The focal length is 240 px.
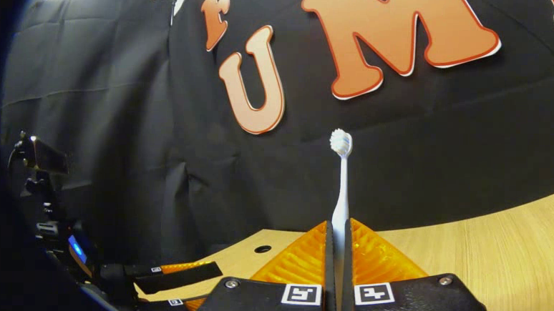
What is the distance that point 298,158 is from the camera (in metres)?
0.600

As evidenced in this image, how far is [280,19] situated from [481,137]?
56.0cm

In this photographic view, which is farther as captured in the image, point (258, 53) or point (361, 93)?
point (258, 53)

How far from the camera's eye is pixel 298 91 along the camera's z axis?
527 millimetres

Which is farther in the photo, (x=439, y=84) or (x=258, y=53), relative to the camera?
(x=258, y=53)

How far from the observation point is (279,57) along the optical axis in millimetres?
536

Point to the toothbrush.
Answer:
(341, 188)

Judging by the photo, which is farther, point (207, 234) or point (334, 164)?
point (207, 234)

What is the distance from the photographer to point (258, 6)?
55.0 centimetres

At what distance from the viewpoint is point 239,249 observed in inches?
26.78

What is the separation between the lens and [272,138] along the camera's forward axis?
0.646m

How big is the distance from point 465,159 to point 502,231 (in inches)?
7.35

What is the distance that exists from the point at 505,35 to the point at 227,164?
35.34 inches

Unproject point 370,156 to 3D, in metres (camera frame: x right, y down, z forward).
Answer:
(0.193, 0.006, 0.451)

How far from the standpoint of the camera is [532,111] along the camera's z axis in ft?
0.626

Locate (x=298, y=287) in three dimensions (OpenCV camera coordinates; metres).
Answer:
(0.004, 0.058, 0.075)

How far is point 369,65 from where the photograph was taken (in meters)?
0.382

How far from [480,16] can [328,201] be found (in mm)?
580
